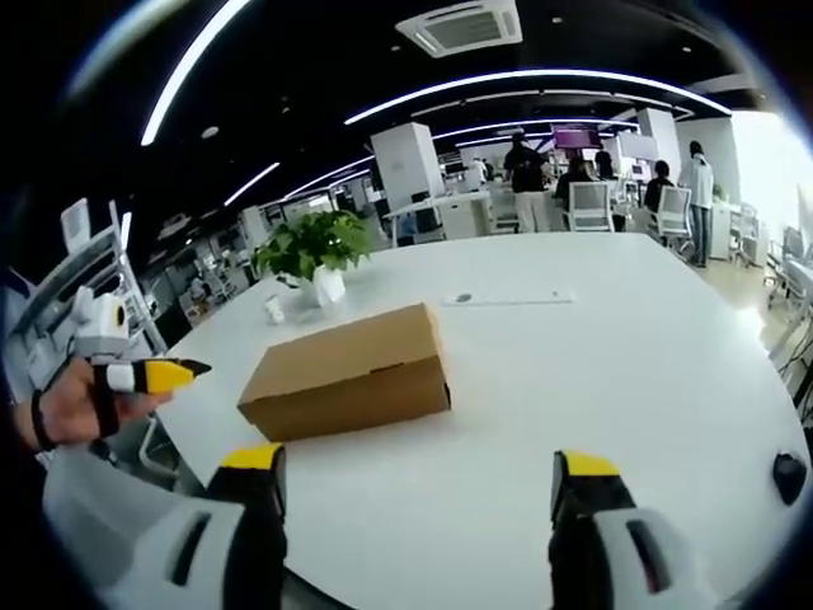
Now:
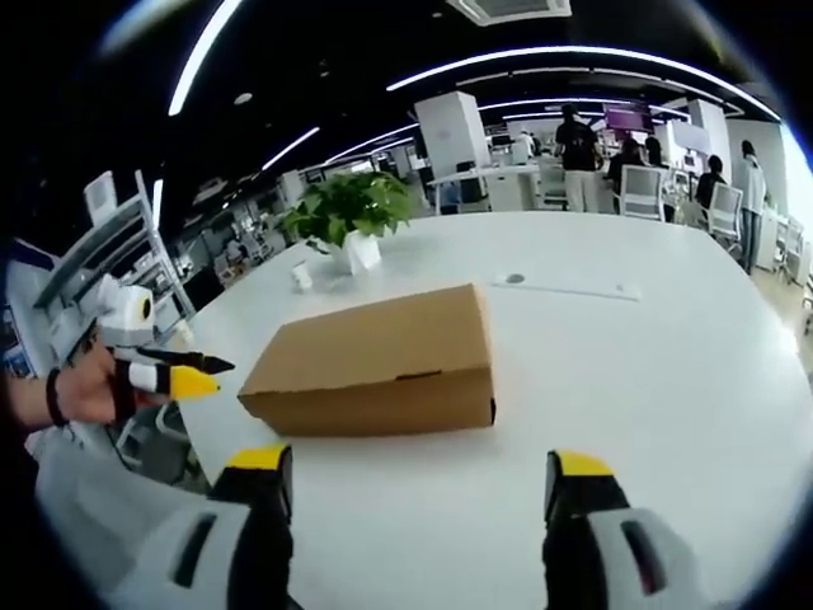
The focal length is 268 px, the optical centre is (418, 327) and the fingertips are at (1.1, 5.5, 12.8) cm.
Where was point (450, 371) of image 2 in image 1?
[410, 363]
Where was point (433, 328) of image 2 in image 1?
[395, 336]
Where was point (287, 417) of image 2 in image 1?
[280, 420]
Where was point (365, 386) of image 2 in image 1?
[346, 382]
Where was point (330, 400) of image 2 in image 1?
[317, 399]
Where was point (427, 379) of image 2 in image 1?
[393, 371]
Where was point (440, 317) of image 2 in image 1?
[399, 328]
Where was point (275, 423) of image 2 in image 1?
[267, 429]
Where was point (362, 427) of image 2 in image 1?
[343, 423]
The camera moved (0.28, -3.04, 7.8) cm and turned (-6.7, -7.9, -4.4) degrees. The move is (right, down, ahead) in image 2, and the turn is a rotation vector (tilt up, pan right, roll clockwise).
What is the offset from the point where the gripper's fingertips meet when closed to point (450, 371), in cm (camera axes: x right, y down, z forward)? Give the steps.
In image 1: (410, 363)
Lens distortion: small
With the camera's turn undone = (410, 363) rotated by (6.7, 7.9, 4.4) degrees = (445, 332)
Shift in y = 332 - 371 = -39 px
Pixels from centre = 332 - 327 = 5 px
Depth = (focal length * move down - pixels from centre * move ahead) / shift = (268 * (-3.04) - 5 * 7.8) / (-39) = (-814.72 - 39) / (-39) = -853.72 / (-39) = 21.9 cm
Right of the camera = (x - centre x) * depth / focal length = (450 - 418) * 21.9 / 268 = 2.6 cm
Down from the camera = (y - centre y) * depth / focal length = (371 - 327) * 21.9 / 268 = 3.6 cm
From the fingertips = (right, down, depth) - fingertips = (2.6, 3.6, 21.9) - (1.1, 5.5, 12.8) = (1.5, -1.9, 9.1) cm
Between the fingers? no
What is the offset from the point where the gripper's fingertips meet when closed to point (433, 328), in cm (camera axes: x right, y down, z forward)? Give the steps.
In image 1: (395, 336)
Lens distortion: small
With the camera's turn undone = (395, 336) rotated by (6.7, 7.9, 4.4) degrees = (433, 304)
Shift in y = 304 - 328 = -24 px
Pixels from centre = 304 - 327 = -23 px
Depth = (focal length * move down - pixels from centre * move ahead) / shift = (268 * (-3.04) - (-23) * 7.8) / (-24) = (-814.72 - (-179.4)) / (-24) = -635.32 / (-24) = 26.5 cm
Right of the camera = (x - centre x) * depth / focal length = (433 - 418) * 26.5 / 268 = 1.5 cm
Down from the camera = (y - centre y) * depth / focal length = (328 - 327) * 26.5 / 268 = 0.1 cm
From the fingertips = (right, down, depth) - fingertips = (1.5, 0.1, 26.5) - (1.1, 5.5, 12.8) = (0.4, -5.4, 13.7) cm
Between the fingers? no
